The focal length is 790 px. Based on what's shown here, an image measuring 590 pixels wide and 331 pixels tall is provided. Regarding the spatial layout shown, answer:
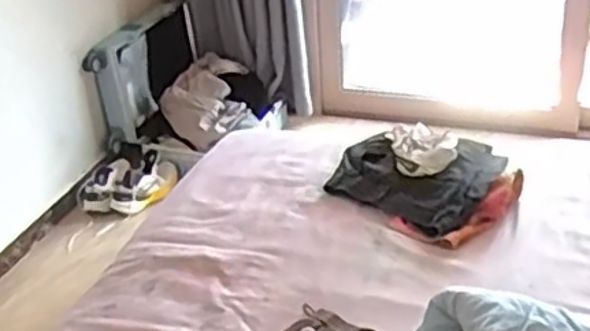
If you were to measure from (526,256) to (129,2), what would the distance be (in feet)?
5.64

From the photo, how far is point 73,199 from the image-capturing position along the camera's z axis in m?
2.50

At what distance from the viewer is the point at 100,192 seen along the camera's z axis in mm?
2450

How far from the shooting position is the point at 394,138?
1785 mm

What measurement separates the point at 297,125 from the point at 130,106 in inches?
23.46

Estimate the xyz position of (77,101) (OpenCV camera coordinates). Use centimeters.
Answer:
(-67.2, -19.6, 243.9)

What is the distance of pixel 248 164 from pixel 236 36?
1.02m

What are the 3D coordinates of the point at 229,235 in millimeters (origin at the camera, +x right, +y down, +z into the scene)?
(-134, 144, 1628)

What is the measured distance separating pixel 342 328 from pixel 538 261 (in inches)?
17.32

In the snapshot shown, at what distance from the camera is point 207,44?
2.80 m

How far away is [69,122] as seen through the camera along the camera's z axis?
2422 mm

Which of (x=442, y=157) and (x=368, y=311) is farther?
(x=442, y=157)

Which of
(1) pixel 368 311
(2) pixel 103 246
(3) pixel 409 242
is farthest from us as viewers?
(2) pixel 103 246

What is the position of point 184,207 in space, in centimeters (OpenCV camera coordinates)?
(-23.8, 8.9, 170.7)

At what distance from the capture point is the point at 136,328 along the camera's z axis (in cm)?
141.9

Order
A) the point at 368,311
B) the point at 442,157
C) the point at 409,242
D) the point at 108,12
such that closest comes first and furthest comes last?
the point at 368,311 < the point at 409,242 < the point at 442,157 < the point at 108,12

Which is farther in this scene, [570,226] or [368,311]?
[570,226]

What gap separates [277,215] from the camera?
1715mm

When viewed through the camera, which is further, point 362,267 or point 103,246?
point 103,246

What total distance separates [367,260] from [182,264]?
360 millimetres

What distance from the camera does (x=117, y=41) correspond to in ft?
8.39

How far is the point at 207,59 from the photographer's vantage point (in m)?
2.84

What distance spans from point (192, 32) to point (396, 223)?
1407 millimetres
